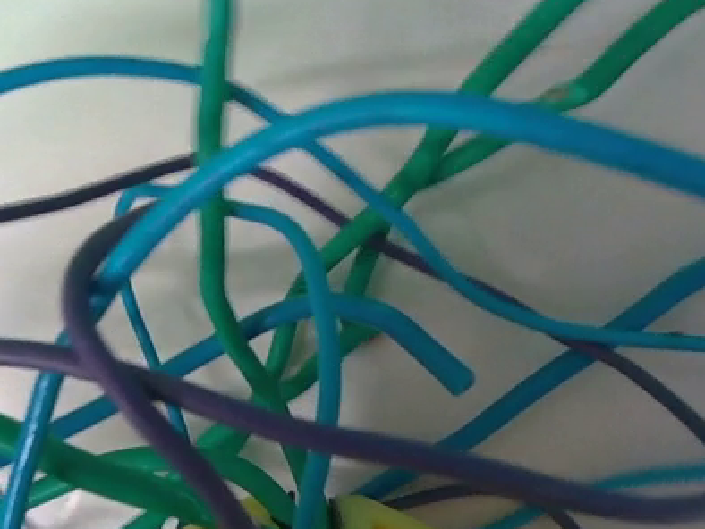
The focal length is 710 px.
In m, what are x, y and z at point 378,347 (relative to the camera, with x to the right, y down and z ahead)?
(0.004, 0.012, 0.101)

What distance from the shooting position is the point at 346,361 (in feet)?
0.338

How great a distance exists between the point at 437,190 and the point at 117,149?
53 mm

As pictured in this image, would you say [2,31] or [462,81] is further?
[2,31]

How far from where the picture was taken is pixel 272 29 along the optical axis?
104 millimetres

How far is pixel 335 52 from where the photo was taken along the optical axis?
0.331 feet

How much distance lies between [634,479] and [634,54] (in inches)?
2.09

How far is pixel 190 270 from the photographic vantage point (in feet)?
0.363

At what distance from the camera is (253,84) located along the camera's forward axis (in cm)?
10.5

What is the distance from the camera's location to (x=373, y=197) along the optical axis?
9.6 centimetres

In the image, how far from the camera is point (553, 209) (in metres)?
0.093

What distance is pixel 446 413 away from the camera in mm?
99

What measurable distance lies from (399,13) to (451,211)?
0.092 ft

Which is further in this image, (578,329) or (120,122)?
(120,122)

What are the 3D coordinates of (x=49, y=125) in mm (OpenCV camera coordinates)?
(-52, -24, 117)

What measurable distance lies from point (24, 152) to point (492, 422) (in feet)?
0.294

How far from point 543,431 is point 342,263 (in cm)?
3.6

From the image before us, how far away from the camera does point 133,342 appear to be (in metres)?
0.115

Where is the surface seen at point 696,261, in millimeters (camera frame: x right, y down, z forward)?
(41, 0, 87)

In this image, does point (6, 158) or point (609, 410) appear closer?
point (609, 410)
